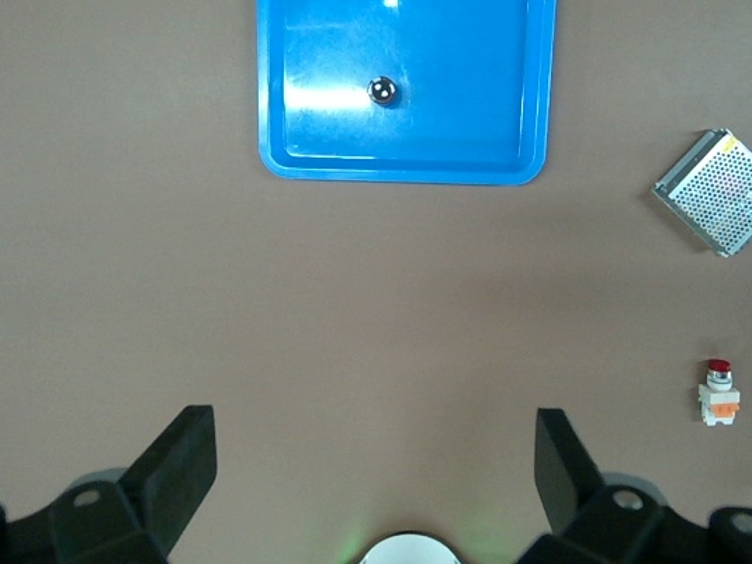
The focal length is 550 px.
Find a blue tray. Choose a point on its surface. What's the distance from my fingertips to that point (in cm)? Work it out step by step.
Where the fingertips would meet: at (375, 438), depth ≈ 16.4 cm
Blue tray: at (450, 21), depth ≈ 63.3 cm
Forward = object depth - fingertip depth = 63.3 - 16.4 = 46.9 cm
Right of the fingertips ≈ 5.8 cm
Down from the fingertips ≈ -30.8 cm
Total distance = sqrt(forward^2 + right^2 + down^2) = sqrt(46.9^2 + 5.8^2 + (-30.8)^2) = 56.4 cm
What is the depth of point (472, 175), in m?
0.638
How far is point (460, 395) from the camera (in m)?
0.714
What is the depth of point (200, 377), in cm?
71.4
